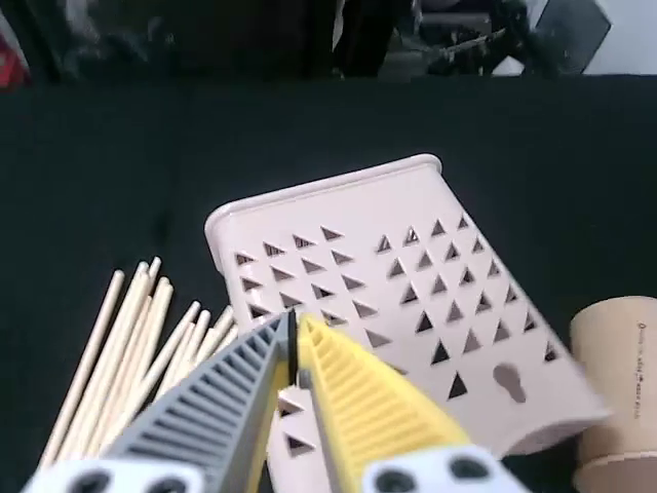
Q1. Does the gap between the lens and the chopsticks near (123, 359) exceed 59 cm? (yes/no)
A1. no

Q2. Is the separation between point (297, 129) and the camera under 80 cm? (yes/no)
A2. yes

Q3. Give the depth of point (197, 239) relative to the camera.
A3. 31.8 cm

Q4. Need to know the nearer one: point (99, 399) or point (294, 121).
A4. point (99, 399)

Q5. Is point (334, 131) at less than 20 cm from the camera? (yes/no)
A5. no

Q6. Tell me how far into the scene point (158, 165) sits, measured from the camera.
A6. 35.1 cm

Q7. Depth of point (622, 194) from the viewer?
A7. 34.4 cm

